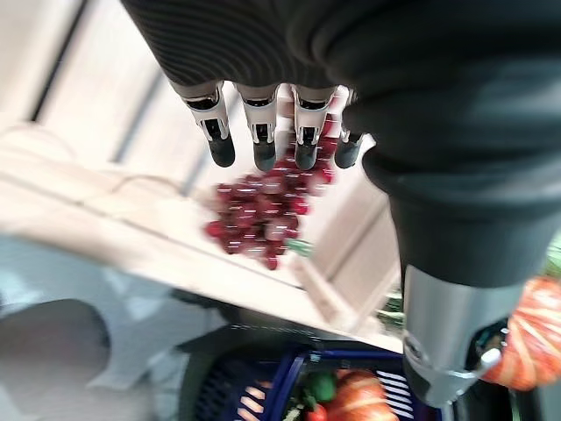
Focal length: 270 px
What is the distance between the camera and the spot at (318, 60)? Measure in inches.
From where the picture was taken, the spot at (318, 60) is about 2.4 inches away.

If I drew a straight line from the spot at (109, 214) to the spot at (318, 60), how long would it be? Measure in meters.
Between the spot at (109, 214) and the spot at (318, 60), the distance is 0.231 meters.

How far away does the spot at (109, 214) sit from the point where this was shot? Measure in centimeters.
Along the camera's viewing axis, the spot at (109, 214) is 23.0 centimeters out.

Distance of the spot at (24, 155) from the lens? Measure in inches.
The range from the camera to the spot at (24, 155) is 8.7 inches.

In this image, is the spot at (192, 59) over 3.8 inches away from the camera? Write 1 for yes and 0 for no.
0

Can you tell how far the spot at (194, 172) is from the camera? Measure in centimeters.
Looking through the camera, the spot at (194, 172) is about 33.3 centimeters away.

